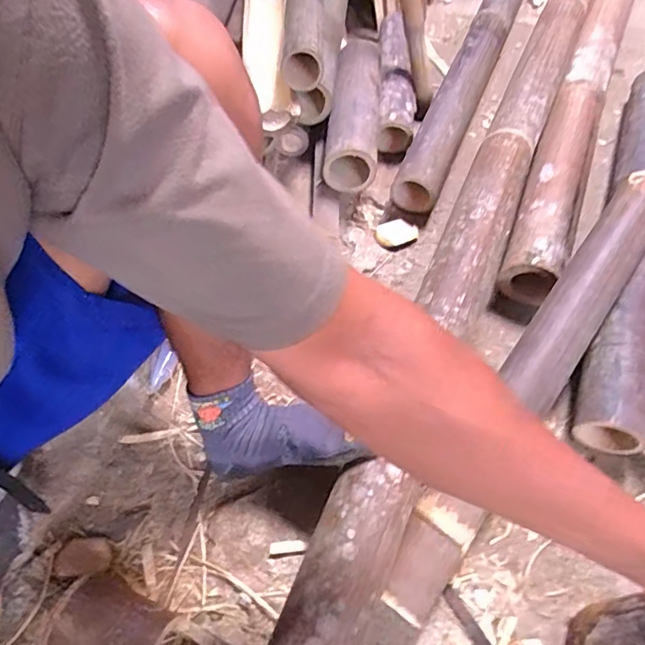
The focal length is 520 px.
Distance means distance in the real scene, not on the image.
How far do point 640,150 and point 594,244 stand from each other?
0.962 ft

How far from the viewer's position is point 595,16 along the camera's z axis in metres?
0.93

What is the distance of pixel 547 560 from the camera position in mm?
563

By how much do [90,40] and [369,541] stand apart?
431mm

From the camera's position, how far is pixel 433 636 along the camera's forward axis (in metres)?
0.52

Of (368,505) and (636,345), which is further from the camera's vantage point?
(636,345)

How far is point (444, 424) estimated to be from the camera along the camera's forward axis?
0.987 feet

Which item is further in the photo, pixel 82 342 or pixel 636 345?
pixel 636 345

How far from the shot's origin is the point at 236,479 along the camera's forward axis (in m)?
0.61

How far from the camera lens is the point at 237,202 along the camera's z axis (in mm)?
227

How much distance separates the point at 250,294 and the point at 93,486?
1.561ft

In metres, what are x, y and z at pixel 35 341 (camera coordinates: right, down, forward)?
(-0.228, 0.016, 0.401)

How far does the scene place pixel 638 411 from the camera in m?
0.58

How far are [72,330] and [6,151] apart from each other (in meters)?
0.26

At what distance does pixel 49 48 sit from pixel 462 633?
58.3 centimetres

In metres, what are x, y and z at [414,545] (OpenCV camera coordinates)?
(0.089, 0.217, 0.506)

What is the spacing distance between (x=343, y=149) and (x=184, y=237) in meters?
0.59

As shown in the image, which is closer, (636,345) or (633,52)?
(636,345)

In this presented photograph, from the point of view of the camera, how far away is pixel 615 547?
321 millimetres

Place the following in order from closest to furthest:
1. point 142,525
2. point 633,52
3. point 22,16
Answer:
1. point 22,16
2. point 142,525
3. point 633,52

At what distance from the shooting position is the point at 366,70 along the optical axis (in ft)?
2.93

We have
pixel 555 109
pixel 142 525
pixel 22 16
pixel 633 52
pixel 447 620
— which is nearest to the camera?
pixel 22 16

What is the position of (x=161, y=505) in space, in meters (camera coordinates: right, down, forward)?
(-0.192, 0.217, 0.603)
